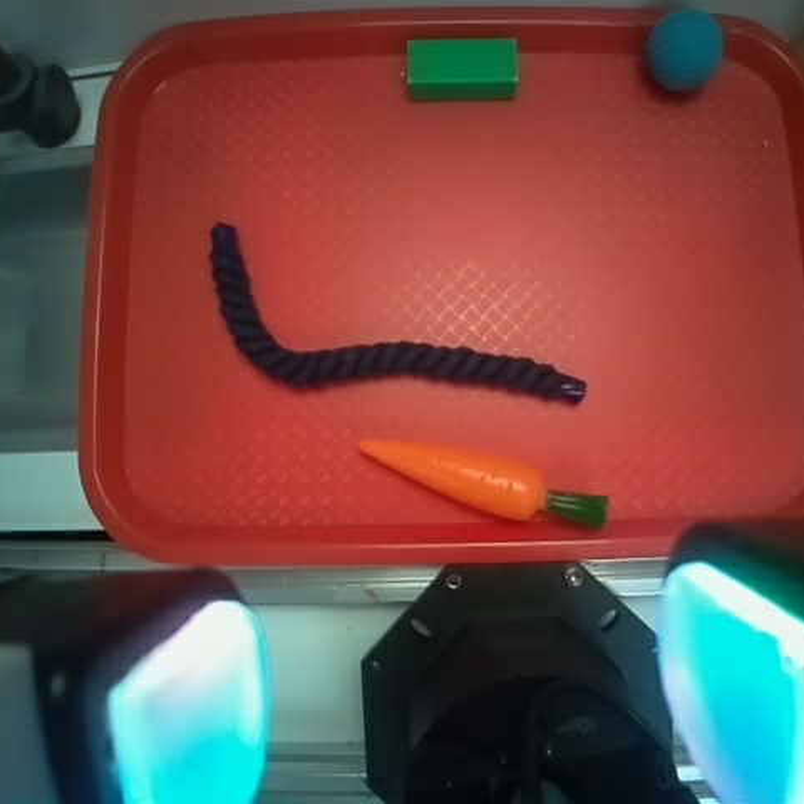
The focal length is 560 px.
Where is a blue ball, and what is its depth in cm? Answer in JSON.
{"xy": [684, 46], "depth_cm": 28.5}
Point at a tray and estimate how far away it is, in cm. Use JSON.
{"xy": [461, 523], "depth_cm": 28.5}
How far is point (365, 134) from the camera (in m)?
0.304
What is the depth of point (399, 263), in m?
0.299
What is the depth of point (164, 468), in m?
0.286
